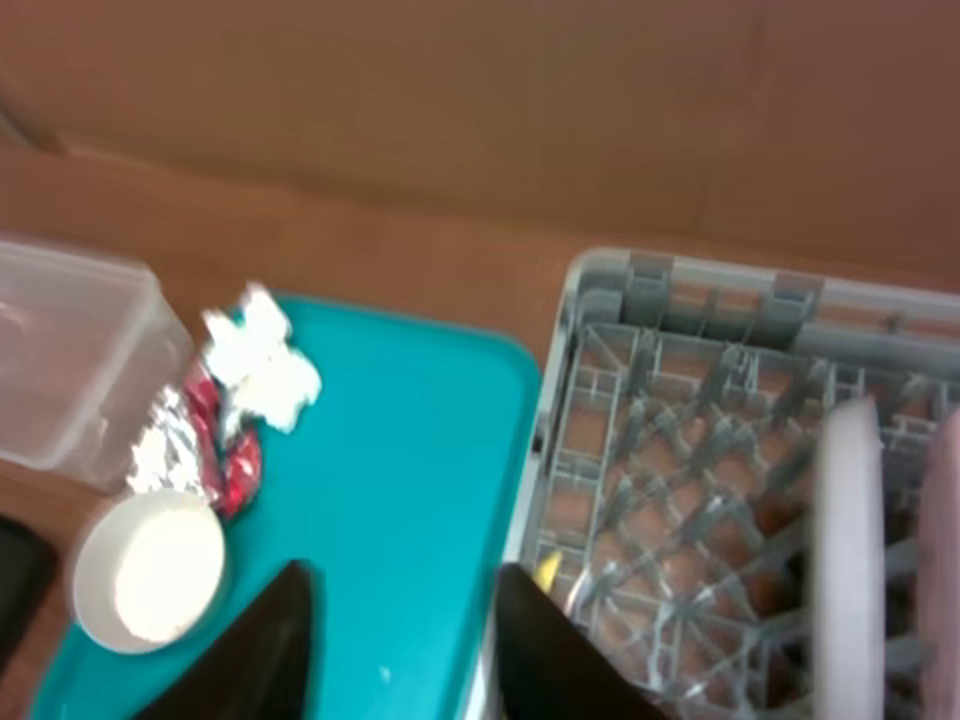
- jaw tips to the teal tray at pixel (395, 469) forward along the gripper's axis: 0.37 m
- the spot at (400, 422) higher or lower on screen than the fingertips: higher
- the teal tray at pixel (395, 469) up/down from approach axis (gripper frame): 0.23 m down
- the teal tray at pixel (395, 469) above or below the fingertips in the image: above
